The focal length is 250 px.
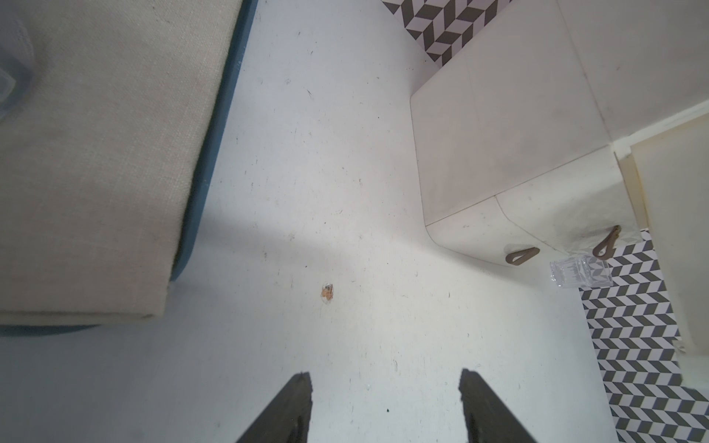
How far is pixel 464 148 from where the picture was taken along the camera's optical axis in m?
0.24

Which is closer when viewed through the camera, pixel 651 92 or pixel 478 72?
pixel 651 92

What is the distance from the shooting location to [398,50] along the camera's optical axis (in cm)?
33.1

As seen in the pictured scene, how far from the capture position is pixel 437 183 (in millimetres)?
260

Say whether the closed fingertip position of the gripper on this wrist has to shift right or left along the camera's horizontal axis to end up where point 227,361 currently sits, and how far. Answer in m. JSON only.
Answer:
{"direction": "left", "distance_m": 0.072}

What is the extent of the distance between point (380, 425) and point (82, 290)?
170mm

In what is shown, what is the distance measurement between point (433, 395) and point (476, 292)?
0.13 m

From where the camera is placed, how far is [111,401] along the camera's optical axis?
9.5 cm

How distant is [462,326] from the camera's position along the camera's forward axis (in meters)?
0.26

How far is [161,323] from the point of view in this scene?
11.0cm

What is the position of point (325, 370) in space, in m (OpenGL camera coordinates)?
(-0.029, -0.079, -0.154)

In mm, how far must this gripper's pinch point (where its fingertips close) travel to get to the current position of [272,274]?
84

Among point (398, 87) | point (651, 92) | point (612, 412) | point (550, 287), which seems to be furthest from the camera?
point (612, 412)

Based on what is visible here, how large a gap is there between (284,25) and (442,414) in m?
0.33

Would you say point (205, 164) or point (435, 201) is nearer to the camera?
point (205, 164)

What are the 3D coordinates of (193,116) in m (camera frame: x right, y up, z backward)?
(-0.094, 0.058, -0.129)

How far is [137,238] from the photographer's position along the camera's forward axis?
0.10 meters

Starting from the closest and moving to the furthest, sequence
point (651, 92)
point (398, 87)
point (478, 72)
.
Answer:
point (651, 92)
point (478, 72)
point (398, 87)

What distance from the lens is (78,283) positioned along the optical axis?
0.284 ft

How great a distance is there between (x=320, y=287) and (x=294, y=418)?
0.09 m

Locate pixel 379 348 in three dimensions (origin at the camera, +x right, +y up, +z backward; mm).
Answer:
(5, -80, -186)

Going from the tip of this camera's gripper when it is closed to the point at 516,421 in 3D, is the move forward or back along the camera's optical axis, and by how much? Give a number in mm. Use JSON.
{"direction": "back", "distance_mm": 29}

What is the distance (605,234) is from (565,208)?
0.12 metres

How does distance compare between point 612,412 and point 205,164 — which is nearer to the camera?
point 205,164

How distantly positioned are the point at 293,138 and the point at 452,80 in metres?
0.19

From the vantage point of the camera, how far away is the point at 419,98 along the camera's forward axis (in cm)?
30.4

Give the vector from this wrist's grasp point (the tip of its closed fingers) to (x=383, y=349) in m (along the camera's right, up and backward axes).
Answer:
(0.008, -0.031, -0.093)
